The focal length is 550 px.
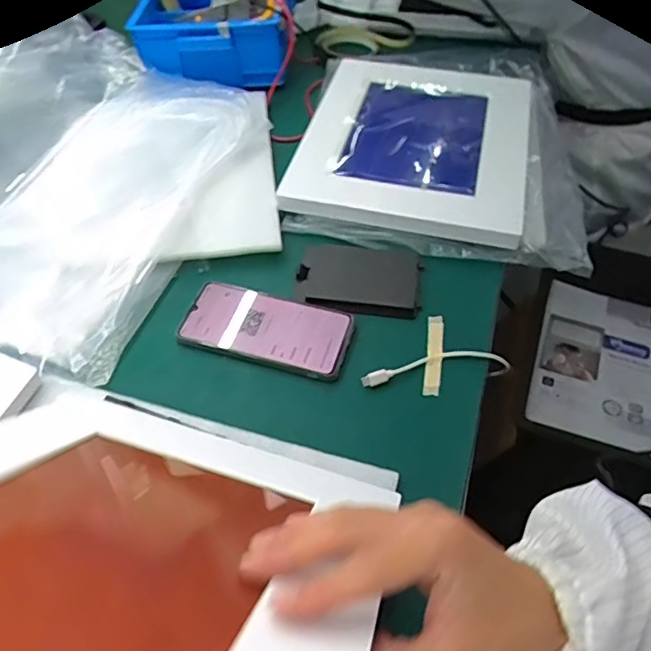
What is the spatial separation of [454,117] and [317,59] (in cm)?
25.4

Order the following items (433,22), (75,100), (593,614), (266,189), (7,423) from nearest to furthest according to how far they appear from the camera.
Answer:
(593,614), (7,423), (266,189), (75,100), (433,22)

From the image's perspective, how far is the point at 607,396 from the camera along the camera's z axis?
0.938 meters

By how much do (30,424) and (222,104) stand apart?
423 mm

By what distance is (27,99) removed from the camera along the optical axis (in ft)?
2.007

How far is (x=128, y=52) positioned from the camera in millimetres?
720

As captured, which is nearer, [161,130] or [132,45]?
[161,130]

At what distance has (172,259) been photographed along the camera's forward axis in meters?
0.537

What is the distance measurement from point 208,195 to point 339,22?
464 millimetres

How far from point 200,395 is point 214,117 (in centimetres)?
35.0

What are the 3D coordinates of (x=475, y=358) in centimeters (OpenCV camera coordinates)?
(13.0, 2.9, 48.2)

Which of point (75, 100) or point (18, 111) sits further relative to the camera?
point (75, 100)

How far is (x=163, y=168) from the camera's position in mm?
585

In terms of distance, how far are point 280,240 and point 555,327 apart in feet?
2.227

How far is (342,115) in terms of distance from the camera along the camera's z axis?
2.189 feet

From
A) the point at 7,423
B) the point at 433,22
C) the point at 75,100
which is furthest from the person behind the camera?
the point at 433,22

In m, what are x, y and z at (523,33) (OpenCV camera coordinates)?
(0.298, -0.439, 0.830)

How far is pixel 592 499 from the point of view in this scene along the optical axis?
295mm

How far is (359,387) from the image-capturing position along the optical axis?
46.8 cm

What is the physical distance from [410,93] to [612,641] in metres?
0.616

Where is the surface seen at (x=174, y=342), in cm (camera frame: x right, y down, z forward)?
(-13.5, 1.5, 49.3)

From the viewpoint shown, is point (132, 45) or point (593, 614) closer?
point (593, 614)

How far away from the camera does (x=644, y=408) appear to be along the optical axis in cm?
91.8
